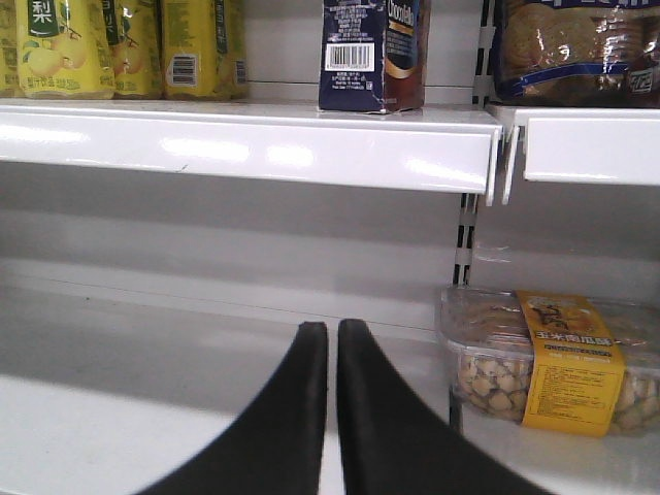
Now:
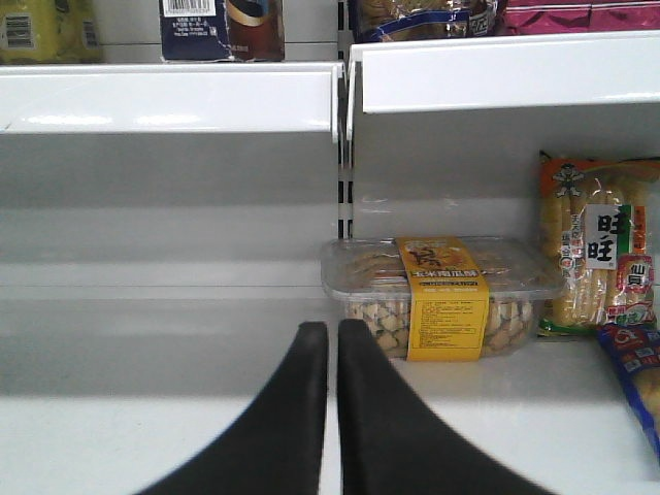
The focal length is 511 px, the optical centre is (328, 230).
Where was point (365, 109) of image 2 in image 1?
[527, 176]
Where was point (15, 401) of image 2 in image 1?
[139, 403]
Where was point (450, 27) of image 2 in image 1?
[603, 80]
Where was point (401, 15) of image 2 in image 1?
[549, 66]
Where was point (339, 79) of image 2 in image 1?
[499, 142]
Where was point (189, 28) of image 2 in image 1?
[347, 82]
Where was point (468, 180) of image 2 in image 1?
[604, 238]
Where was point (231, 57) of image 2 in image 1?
[383, 110]
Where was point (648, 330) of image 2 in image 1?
out of view
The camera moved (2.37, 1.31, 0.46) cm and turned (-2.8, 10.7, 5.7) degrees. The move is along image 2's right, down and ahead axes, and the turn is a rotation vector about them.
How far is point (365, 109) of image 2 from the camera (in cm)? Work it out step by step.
Same point in image 1: (527, 176)
Lens distortion: small
With the camera's turn undone = (527, 176) rotated by (2.8, -10.7, -5.7) degrees = (417, 140)
Parallax in x = 417 − 365 = 52 px
Pixels from centre = 417 − 328 = 89 px
Depth = (focal length × move right − pixels from centre × move ahead) / parallax = (511 × 2.37 − 89 × 0.46) / 52 = (1211.07 − 40.94) / 52 = 1170.13 / 52 = 22.5 cm
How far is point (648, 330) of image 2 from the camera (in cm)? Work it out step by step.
Same point in image 1: out of view, so can't triangulate
Depth ≈ 51.2 cm
